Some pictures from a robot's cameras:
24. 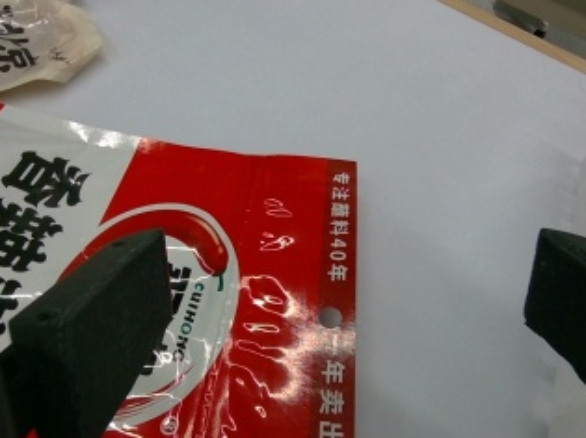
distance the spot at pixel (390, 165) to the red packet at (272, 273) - 3.9 in
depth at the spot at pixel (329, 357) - 5.2 in
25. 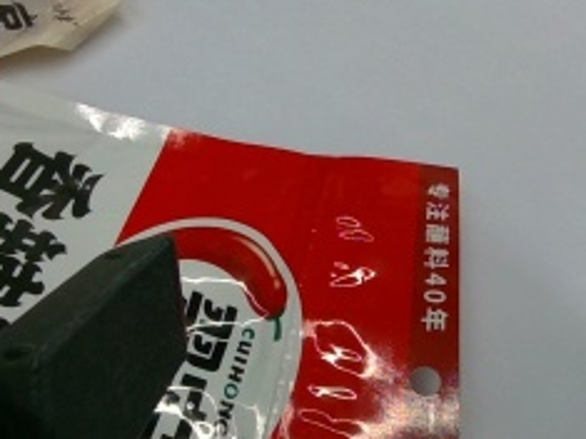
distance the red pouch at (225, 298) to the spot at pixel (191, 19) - 5.4 in
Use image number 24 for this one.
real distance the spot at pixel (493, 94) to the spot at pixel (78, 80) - 10.3 in
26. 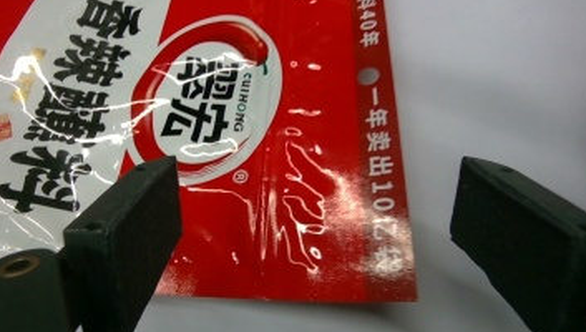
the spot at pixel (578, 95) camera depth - 5.6 in
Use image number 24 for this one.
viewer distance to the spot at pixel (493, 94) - 11.0 in
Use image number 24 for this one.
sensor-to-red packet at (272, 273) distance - 6.0 in
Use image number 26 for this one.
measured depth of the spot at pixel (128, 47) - 6.3 in
